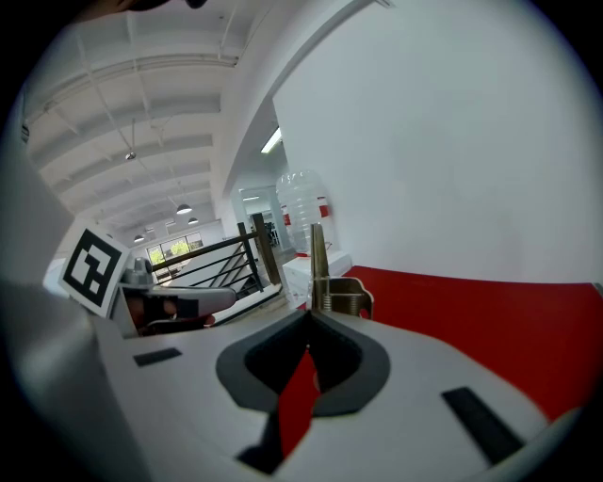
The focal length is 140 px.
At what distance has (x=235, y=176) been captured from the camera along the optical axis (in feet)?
8.47

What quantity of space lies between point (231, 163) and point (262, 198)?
2847 millimetres

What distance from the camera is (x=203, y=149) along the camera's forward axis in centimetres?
331.6

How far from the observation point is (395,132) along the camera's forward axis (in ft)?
1.36

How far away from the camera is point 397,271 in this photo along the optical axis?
0.59 m

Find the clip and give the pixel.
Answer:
(319, 260)

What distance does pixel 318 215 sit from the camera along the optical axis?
26.74 inches

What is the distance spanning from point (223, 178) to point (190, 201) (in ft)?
10.89

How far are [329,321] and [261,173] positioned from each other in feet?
17.29

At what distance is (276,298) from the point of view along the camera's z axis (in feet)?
6.93

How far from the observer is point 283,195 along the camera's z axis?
68.9 cm

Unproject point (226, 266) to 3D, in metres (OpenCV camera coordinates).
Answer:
(-1.739, 0.604, 2.925)

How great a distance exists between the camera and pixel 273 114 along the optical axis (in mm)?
1182

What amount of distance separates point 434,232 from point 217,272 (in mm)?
3358

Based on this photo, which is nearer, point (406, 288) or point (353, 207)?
point (406, 288)

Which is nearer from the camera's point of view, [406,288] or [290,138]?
[406,288]

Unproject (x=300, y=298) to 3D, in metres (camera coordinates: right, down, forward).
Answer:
(-0.026, 0.348, 0.802)

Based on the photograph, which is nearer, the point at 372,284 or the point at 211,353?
the point at 211,353
